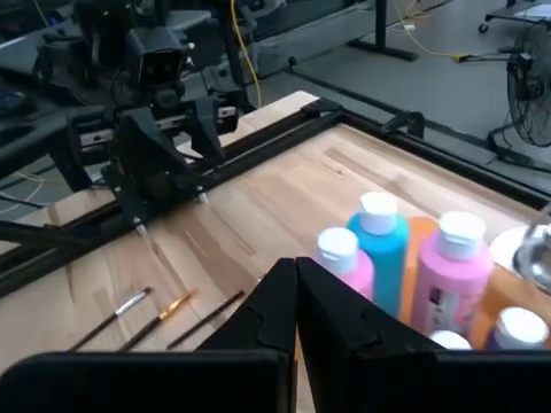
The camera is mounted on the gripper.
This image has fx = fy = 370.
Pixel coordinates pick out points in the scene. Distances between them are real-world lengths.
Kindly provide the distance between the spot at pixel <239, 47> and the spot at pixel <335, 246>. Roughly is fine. ~247 cm
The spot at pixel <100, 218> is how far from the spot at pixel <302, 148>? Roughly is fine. ~36 cm
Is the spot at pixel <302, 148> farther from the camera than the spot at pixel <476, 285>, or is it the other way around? The spot at pixel <302, 148>
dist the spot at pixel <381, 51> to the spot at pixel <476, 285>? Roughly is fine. ~342 cm
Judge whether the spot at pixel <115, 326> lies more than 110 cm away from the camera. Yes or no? No
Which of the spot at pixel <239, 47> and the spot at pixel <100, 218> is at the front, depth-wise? The spot at pixel <100, 218>
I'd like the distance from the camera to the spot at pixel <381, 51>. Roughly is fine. ~327 cm
